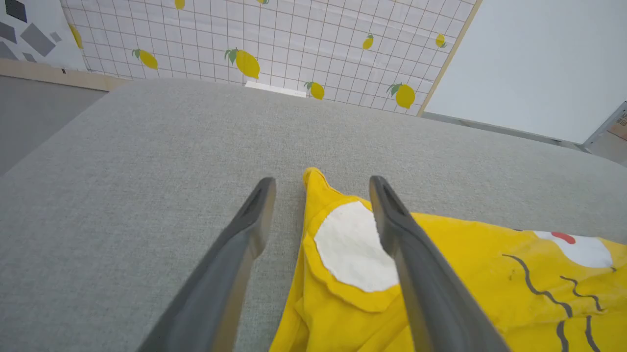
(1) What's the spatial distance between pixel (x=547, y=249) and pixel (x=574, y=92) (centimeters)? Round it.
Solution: 146 centimeters
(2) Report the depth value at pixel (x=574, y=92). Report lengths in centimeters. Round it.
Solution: 110 centimeters
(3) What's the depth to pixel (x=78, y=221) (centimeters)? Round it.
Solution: 17 centimeters
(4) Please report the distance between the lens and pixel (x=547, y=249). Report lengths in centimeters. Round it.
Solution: 20 centimeters
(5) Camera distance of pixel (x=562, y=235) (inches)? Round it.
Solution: 9 inches
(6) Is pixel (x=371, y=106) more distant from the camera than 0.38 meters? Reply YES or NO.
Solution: YES
